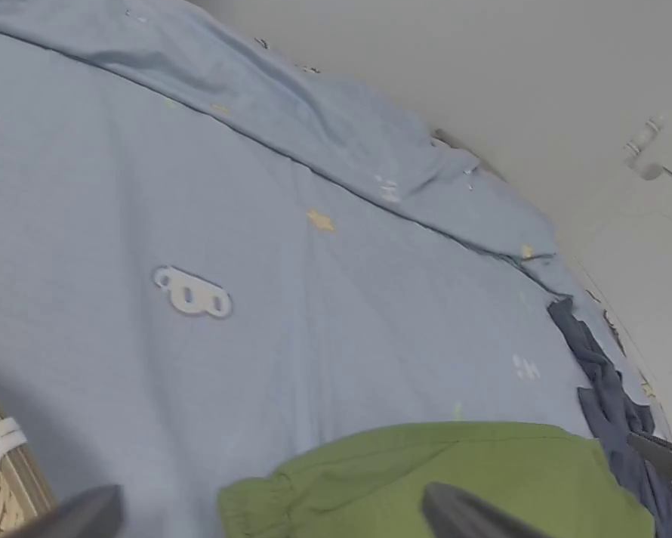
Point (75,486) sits 115 mm from the camera.
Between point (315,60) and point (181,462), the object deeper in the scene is point (315,60).
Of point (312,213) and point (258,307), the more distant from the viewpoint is point (312,213).
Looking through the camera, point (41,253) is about 174 mm away.
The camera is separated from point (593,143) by 1303 mm.
